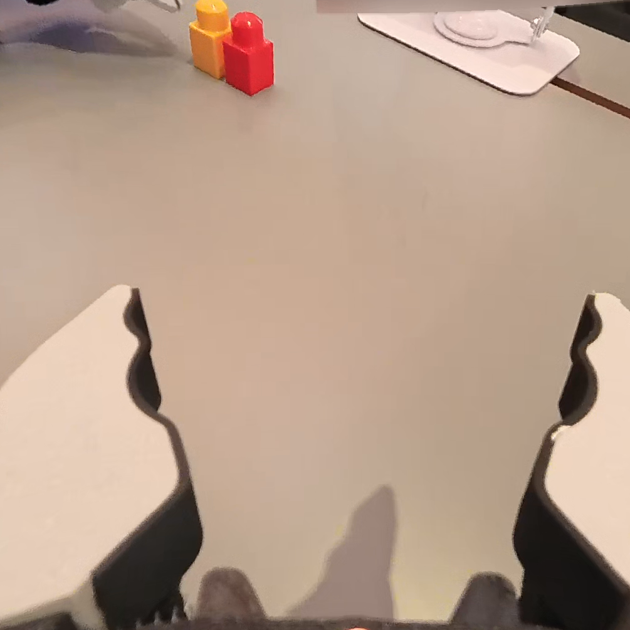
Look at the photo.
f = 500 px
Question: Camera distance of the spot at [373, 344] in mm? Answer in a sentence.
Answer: The spot at [373, 344] appears at a camera distance of 309 mm.

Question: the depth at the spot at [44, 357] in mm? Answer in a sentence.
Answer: Along the camera's viewing axis, the spot at [44, 357] is 100 mm out.

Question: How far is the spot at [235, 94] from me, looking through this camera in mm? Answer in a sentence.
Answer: The distance from the camera to the spot at [235, 94] is 462 mm.

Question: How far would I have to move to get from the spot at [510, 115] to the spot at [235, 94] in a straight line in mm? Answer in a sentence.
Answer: The spot at [510, 115] and the spot at [235, 94] are 260 mm apart.

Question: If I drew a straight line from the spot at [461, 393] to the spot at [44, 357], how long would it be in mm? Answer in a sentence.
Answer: The spot at [44, 357] lies at a distance from the spot at [461, 393] of about 238 mm.

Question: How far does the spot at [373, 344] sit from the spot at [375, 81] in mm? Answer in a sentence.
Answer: The actual distance between the spot at [375, 81] and the spot at [373, 344] is close to 309 mm.

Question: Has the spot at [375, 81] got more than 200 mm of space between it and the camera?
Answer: yes

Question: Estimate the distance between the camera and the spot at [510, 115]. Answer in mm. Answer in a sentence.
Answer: The spot at [510, 115] has a depth from the camera of 473 mm.

